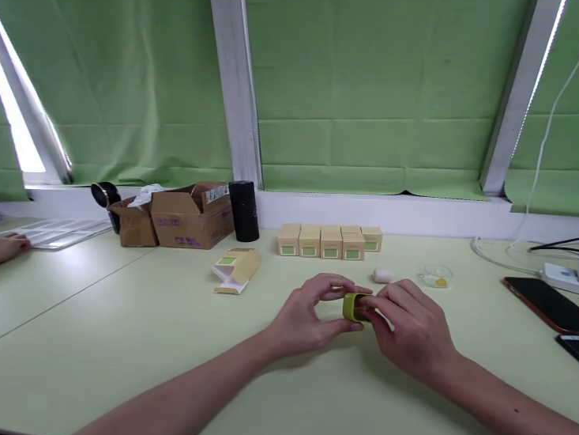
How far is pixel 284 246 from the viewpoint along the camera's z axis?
641mm

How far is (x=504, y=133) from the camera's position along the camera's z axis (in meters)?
0.611

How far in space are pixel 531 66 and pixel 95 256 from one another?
1251 mm

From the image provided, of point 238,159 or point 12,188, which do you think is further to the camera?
point 12,188

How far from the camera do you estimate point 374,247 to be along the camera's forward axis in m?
0.647

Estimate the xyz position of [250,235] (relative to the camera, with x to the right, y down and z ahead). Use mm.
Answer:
(-110, 65, 752)

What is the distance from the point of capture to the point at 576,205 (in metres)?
0.620

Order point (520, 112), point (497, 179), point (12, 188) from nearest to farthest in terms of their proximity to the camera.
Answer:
1. point (520, 112)
2. point (497, 179)
3. point (12, 188)

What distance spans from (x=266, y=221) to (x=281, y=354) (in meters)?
0.537

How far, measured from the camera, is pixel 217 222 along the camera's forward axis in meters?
0.722

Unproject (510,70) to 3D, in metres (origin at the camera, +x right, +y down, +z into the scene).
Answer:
(0.561, -0.493, 0.542)

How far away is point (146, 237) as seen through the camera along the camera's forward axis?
731mm

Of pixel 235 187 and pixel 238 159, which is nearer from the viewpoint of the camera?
pixel 235 187

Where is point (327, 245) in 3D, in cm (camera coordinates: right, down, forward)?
(9.2, 8.7, 61.3)

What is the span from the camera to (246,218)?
72.2 cm

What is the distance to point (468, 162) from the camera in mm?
727

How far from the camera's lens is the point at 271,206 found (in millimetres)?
775

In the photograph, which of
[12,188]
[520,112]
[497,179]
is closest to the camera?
[520,112]

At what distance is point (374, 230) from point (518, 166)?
48.0 centimetres

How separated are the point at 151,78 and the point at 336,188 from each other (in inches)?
28.13

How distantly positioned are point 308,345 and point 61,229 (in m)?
0.966

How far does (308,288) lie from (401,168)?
62.6cm

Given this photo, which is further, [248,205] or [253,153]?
[253,153]
